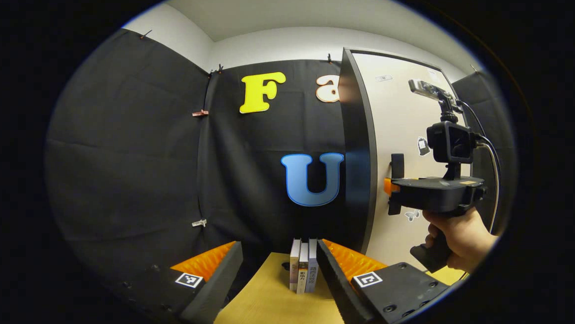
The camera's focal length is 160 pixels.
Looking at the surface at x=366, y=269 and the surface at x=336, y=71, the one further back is the surface at x=336, y=71.
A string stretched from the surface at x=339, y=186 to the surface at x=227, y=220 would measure 66.0cm.
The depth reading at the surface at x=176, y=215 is 59.6cm.
